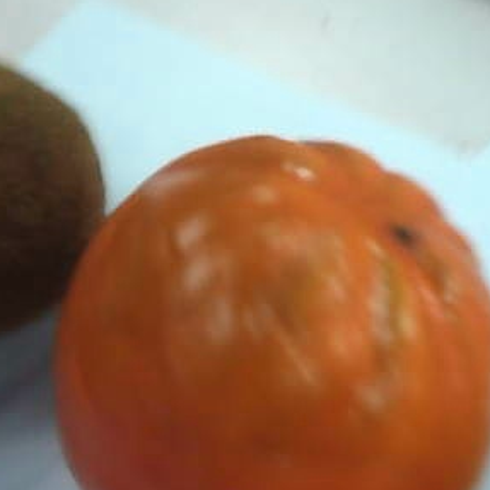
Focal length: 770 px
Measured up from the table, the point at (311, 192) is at 7 cm.
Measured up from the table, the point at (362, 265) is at 8 cm.
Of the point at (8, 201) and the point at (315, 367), the point at (8, 201) is lower.
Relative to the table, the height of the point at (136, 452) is 6 cm.
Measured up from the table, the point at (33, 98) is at 5 cm.
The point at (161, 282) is 7 cm above the table.
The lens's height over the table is 16 cm.
